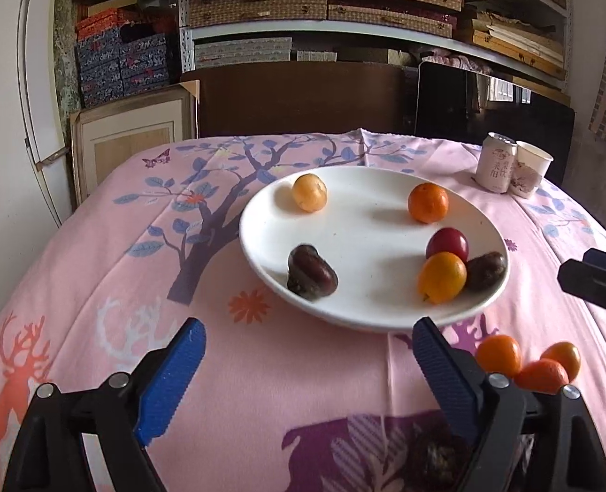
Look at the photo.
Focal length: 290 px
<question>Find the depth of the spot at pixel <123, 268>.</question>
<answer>24.6 centimeters</answer>
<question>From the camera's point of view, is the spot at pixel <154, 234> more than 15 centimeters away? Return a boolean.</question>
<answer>true</answer>
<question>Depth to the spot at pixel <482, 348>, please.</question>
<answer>16.0 centimeters</answer>
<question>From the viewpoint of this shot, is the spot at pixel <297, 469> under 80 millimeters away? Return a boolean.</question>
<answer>false</answer>
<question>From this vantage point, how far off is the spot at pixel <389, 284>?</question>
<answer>23.4 centimeters</answer>
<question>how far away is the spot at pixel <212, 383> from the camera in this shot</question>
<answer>16.8 centimeters</answer>
